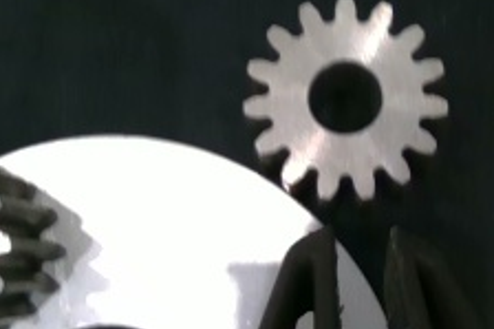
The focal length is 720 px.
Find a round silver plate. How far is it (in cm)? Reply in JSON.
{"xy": [177, 235], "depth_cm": 16.1}
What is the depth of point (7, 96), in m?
0.172
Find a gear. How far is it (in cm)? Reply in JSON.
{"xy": [349, 43], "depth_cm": 14.5}
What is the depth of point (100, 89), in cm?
17.1
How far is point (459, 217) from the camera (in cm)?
17.1
